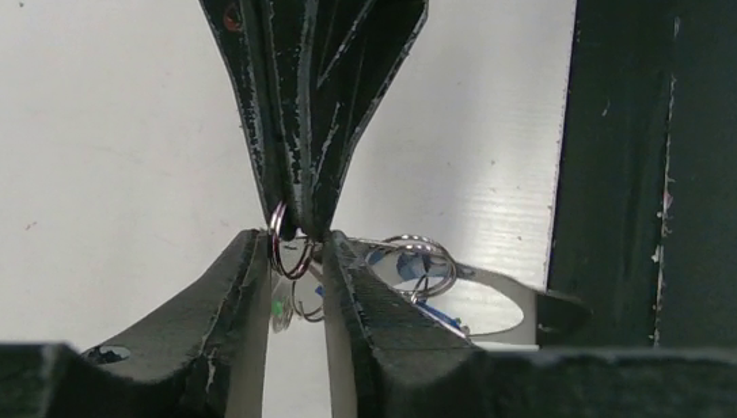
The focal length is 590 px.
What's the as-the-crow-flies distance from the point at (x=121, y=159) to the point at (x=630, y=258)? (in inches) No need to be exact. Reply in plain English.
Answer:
My estimate is 15 inches.
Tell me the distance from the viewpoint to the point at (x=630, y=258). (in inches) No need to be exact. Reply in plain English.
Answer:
That's 15 inches.
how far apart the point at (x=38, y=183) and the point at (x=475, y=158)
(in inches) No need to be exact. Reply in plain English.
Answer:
Around 14 inches.
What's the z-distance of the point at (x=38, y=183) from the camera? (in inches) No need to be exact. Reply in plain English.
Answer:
The point at (x=38, y=183) sits about 19 inches away.
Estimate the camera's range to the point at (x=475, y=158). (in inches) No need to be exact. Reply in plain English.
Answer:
It's roughly 16 inches from the lens.
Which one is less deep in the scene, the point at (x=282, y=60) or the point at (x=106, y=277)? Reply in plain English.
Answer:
The point at (x=282, y=60) is in front.
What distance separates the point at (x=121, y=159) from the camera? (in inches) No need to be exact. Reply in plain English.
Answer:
Estimated at 18 inches.
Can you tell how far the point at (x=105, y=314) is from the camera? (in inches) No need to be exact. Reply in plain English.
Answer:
I'd say 17 inches.
